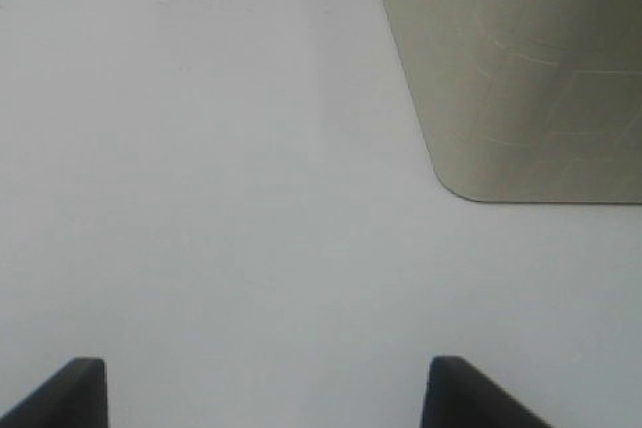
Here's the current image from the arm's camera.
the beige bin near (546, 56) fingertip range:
315 mm.
